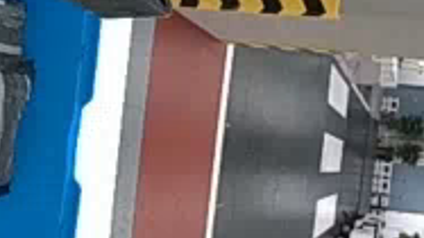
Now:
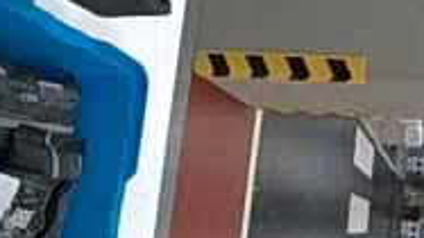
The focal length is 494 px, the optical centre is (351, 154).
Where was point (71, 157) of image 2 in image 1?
[18, 79]
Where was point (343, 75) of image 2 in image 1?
[317, 10]
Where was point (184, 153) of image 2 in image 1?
[152, 87]
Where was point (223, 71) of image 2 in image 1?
[191, 1]
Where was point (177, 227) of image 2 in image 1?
[147, 163]
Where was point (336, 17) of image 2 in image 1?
out of view
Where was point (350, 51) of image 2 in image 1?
out of view
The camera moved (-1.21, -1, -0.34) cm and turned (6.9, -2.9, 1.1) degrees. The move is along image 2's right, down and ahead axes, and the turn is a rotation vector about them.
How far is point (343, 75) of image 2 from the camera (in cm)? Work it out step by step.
Same point in image 1: (317, 10)
Lens distortion: small
Without the rotation = (317, 10) rotated by (-6.9, 2.9, -1.1) degrees = (341, 73)
Disparity in x = 341 - 343 = -2 px, too small to triangulate
Depth by eye ~ 219.1 cm
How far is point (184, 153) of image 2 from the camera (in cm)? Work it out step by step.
Same point in image 1: (152, 87)
Lens distortion: small
Without the rotation = (152, 87) rotated by (-6.9, 2.9, -1.1) degrees = (181, 151)
Disparity in x = 181 - 184 = -3 px, too small to triangulate
Depth by eye ~ 247.0 cm
